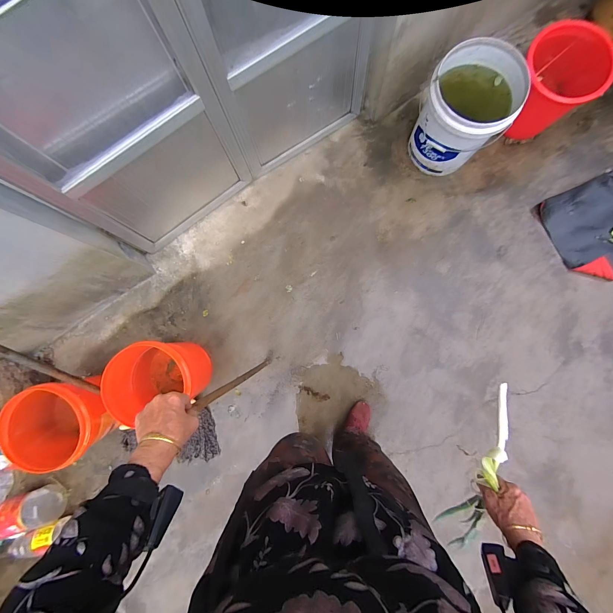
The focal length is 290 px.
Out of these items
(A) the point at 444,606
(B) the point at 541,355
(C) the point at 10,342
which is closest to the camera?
(A) the point at 444,606

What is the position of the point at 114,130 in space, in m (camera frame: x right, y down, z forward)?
(-0.550, -0.506, 0.843)

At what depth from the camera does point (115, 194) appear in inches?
37.89

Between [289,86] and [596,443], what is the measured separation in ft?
5.844

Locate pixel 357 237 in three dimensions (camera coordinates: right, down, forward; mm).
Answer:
(226, -309, 1309)

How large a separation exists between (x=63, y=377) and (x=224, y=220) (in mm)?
818

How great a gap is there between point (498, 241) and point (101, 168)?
58.57 inches

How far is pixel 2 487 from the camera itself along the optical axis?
49.28 inches

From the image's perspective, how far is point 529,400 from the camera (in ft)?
4.019

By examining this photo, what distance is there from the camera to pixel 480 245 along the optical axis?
1.267 metres

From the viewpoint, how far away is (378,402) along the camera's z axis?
124.4 cm

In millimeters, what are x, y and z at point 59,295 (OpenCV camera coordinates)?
(-895, -38, 1065)

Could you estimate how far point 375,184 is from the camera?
1.329 metres

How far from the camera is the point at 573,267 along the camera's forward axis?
1.220 m

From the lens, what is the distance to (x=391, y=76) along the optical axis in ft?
3.629

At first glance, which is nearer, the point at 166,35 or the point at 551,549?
the point at 166,35

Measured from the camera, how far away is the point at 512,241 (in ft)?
4.167

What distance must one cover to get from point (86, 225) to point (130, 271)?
28.0 cm

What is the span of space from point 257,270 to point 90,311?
0.738m

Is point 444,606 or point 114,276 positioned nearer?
point 444,606

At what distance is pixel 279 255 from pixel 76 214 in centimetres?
71.6

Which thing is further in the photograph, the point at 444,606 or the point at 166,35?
the point at 166,35

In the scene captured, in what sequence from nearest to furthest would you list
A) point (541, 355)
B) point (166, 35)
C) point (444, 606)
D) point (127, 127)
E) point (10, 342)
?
point (444, 606)
point (166, 35)
point (127, 127)
point (10, 342)
point (541, 355)
